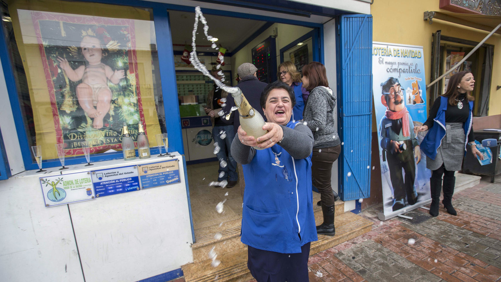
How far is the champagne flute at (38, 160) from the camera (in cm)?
212.9
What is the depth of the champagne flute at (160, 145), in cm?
249.6
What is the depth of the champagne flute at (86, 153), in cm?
230.1
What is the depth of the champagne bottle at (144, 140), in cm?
239.3
